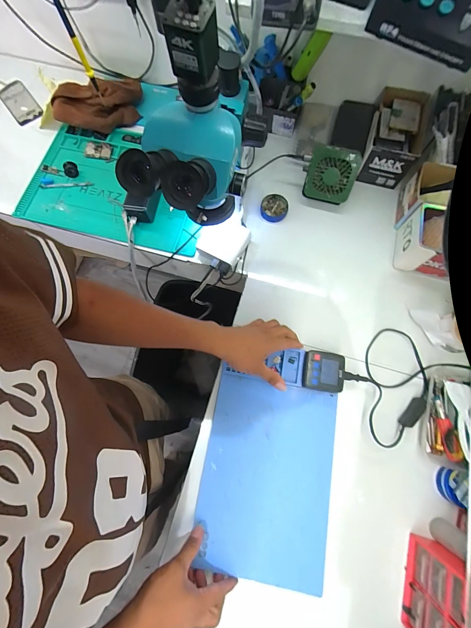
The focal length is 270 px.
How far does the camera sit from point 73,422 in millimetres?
230

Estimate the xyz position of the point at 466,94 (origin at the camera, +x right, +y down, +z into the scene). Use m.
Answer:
(0.466, -0.442, 0.547)

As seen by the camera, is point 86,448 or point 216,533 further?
point 216,533

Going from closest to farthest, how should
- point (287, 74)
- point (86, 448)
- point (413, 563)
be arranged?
point (86, 448) < point (413, 563) < point (287, 74)

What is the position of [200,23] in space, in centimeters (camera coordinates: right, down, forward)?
(-3.3, -27.8, 25.9)

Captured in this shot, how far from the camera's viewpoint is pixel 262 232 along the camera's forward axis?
622 mm

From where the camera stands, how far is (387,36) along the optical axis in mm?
353

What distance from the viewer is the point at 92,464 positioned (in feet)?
0.81

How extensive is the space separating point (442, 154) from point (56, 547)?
758 mm

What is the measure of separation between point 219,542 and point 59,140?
0.95m

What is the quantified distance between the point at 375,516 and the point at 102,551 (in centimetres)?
43.3

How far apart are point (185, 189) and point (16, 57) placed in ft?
2.98

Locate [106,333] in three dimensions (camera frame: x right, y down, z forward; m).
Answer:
(-0.184, 0.028, 0.386)

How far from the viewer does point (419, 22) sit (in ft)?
1.07

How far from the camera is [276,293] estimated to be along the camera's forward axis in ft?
2.33

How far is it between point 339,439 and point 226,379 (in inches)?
9.18

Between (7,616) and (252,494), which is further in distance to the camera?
(252,494)

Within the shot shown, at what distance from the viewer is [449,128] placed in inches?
19.13

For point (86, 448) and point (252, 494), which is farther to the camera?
point (252, 494)

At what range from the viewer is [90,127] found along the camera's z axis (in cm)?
66.1

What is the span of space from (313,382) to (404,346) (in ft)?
0.65

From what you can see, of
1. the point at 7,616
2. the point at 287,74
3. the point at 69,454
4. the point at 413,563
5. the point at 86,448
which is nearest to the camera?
the point at 7,616

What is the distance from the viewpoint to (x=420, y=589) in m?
0.40
